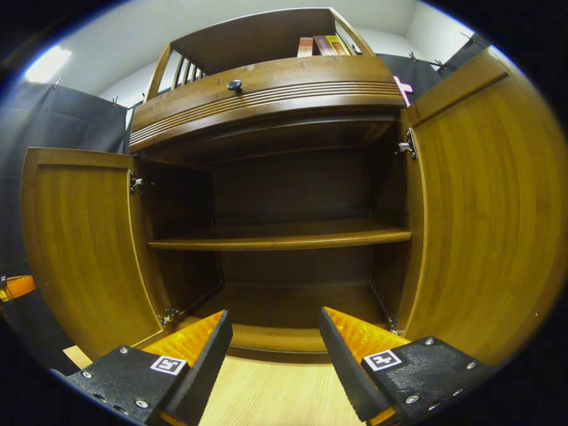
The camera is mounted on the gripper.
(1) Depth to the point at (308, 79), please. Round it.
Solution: approximately 28 cm
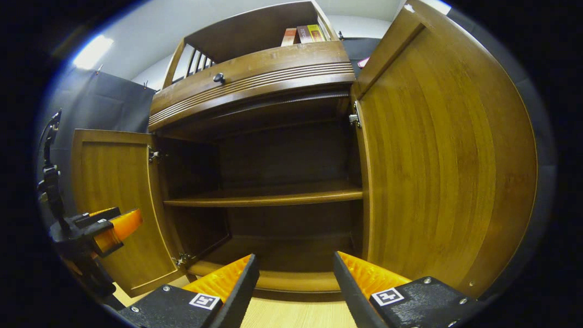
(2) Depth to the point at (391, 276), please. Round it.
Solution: approximately 8 cm
